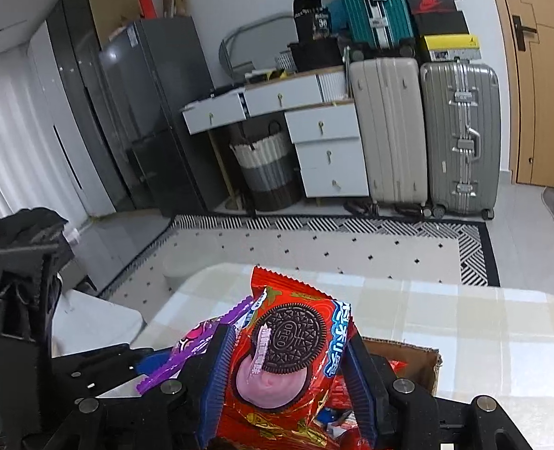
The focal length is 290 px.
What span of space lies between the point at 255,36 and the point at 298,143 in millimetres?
968

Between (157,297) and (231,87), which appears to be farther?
(231,87)

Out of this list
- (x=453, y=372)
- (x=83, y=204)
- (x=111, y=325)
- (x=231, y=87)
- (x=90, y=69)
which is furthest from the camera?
(x=83, y=204)

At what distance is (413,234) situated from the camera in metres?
1.274

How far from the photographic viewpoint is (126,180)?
2.521 meters

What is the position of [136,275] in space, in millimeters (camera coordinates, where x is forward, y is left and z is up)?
(1701, 920, -307)

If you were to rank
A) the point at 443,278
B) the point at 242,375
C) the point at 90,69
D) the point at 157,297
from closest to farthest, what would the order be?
1. the point at 242,375
2. the point at 443,278
3. the point at 157,297
4. the point at 90,69

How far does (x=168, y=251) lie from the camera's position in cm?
184.4

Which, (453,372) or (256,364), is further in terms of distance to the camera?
(453,372)

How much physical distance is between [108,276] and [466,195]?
7.647ft

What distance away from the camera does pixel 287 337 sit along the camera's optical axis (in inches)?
4.05

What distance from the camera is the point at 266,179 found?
179.3 cm

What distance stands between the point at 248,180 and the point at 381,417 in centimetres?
184.2

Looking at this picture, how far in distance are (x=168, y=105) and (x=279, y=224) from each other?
3.820 ft

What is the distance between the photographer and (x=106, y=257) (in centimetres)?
213.1

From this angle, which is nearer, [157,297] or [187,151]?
[157,297]

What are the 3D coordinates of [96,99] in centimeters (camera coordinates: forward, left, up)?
(209.3, 165.4, 121.4)

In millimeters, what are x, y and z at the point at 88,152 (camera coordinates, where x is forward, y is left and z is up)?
(2559, 2025, 847)

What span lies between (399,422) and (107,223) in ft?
11.509

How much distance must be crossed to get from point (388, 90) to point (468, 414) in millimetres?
1395

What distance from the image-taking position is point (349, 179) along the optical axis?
1556 mm

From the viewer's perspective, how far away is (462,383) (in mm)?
247

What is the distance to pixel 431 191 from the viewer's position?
1333mm
